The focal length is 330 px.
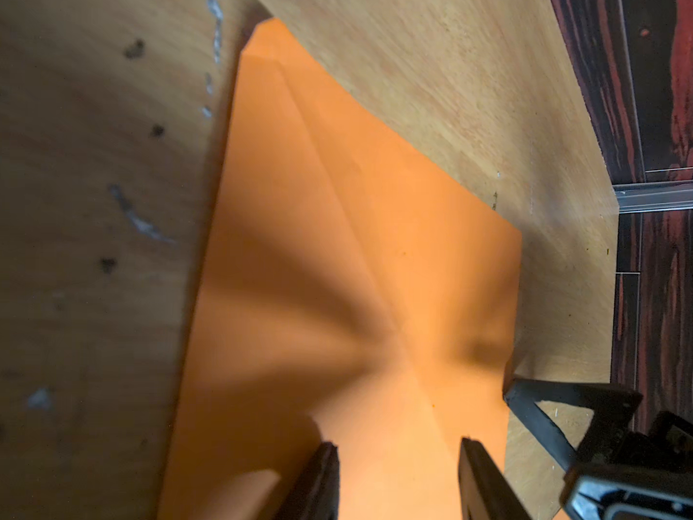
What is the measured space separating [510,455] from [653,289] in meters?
0.56

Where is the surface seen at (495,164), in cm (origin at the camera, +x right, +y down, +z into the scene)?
(8.6, -5.1, 17.8)

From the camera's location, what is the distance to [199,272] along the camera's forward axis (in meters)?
0.08

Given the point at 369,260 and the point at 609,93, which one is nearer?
the point at 369,260

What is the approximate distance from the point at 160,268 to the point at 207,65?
0.04 m

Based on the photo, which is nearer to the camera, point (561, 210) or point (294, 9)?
point (294, 9)

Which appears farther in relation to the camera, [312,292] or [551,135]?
[551,135]

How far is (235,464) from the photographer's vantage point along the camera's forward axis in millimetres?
80

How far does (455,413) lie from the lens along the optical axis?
0.15m

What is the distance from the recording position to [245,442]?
0.268ft

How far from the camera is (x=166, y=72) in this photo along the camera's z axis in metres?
0.07

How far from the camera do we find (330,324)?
9.9 cm

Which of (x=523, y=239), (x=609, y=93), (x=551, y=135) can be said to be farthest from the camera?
(x=609, y=93)

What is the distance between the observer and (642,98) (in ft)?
1.16

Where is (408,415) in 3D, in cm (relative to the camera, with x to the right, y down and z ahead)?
(2.5, 5.7, 12.3)

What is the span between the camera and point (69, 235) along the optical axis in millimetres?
63

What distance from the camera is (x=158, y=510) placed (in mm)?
70

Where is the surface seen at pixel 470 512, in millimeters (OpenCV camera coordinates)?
(34, 64, 82)

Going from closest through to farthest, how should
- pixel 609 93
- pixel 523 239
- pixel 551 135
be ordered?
pixel 523 239 < pixel 551 135 < pixel 609 93

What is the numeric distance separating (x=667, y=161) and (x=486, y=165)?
52.2 cm

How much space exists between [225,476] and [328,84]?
9.9 cm

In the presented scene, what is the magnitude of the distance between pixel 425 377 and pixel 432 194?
0.07 meters

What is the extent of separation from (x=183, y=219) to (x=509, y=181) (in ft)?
0.60
